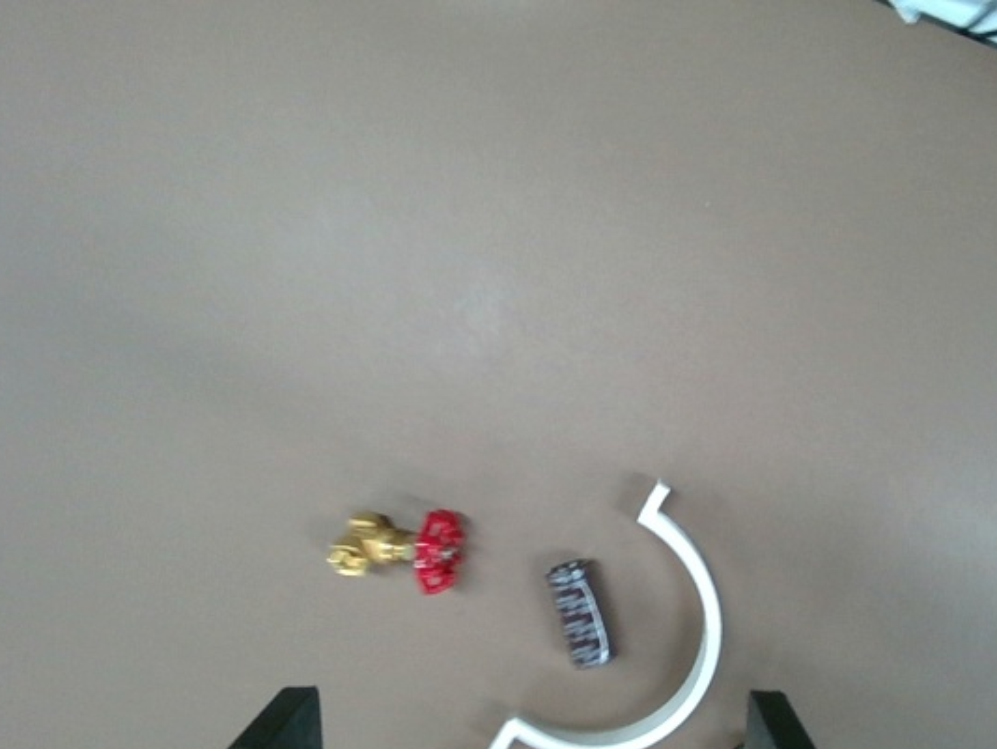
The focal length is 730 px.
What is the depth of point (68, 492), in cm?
48.3
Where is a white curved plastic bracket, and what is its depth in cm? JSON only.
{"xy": [559, 742], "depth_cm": 44.7}
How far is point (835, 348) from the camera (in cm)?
44.1
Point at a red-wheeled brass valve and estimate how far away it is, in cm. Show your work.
Location: (372, 542)
Endpoints: (331, 551), (462, 551)
Size in pixels = 462 − 331 = 131 px
Actual size ≈ 7.8 cm
Distance = focal length × actual size ÷ size in pixels = 730 × 7.8 ÷ 131 = 43.5 cm
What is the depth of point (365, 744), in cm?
47.8
